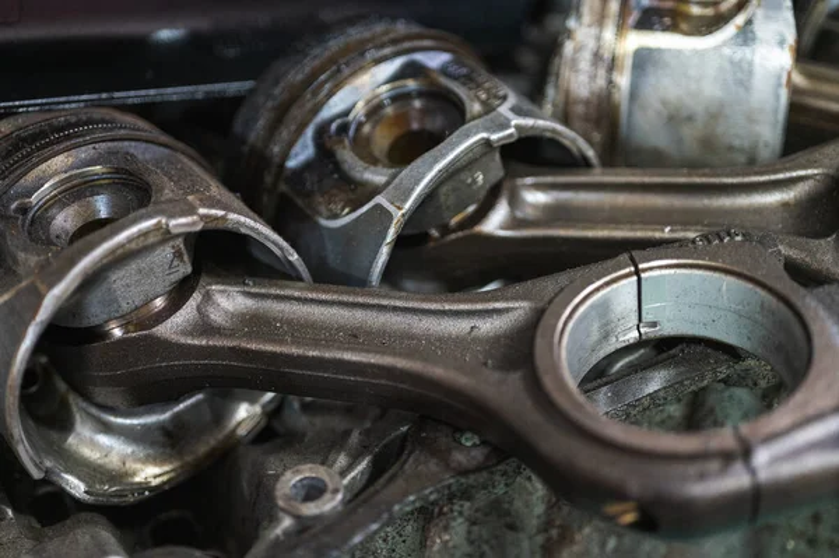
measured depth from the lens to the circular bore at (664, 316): 0.347 m.
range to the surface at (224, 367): 0.350 m.
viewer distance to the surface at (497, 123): 0.370 m.
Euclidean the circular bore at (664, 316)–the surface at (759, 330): 0.021 m.
